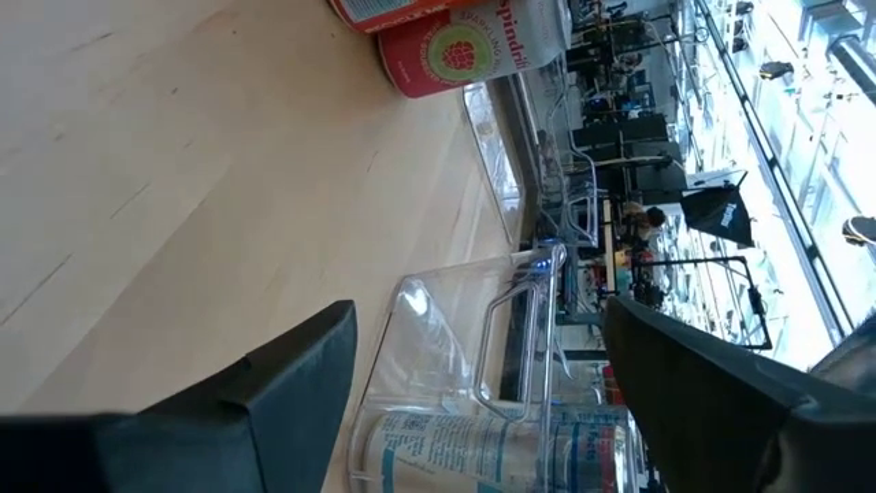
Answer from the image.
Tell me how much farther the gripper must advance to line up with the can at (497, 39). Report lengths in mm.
199 millimeters
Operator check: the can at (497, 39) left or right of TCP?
Right
